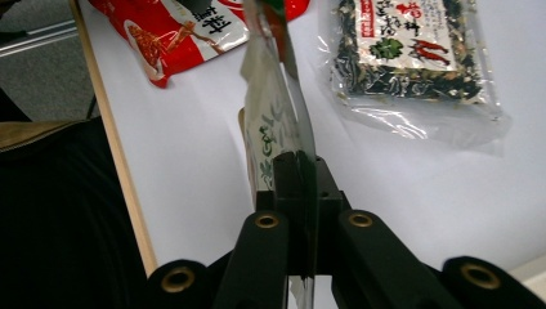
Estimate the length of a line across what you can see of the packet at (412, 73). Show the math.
Actual size ~ 16.2 cm
Edge pixels: (330, 73), (489, 73)
Size in the image = 489 - 330 = 159 px
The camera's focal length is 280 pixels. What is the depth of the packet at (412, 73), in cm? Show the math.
Depth = focal length * actual size / size in the image = 280 * 16.2 / 159 = 28.5 cm
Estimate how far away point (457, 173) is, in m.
0.256
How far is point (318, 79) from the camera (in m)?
0.287
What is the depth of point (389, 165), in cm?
25.7
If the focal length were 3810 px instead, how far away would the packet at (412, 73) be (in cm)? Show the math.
Depth = focal length * actual size / size in the image = 3810 * 16.2 / 159 = 388.2 cm
